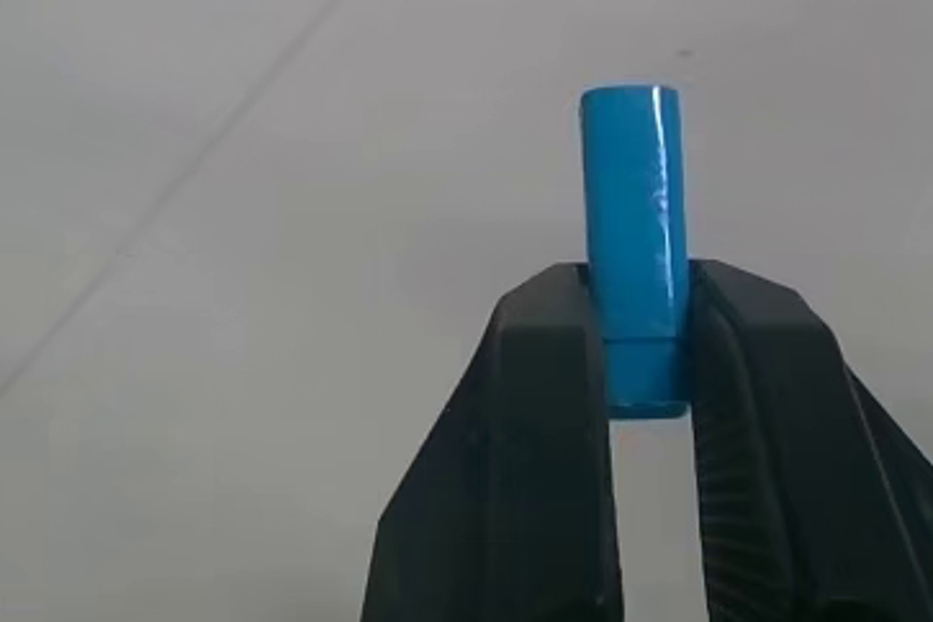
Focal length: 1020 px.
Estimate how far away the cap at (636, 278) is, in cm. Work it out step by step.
Physical size: about 3.2 cm
Opposite edges: (629, 85), (642, 416)
Apparent size = sqrt((642 - 629)^2 + (416 - 85)^2) = 331 px
Depth = focal length * physical size / apparent size = 1020 * 3.2 / 331 = 9.9 cm
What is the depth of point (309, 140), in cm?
28.4
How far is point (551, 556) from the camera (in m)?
0.062
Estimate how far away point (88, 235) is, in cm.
28.4
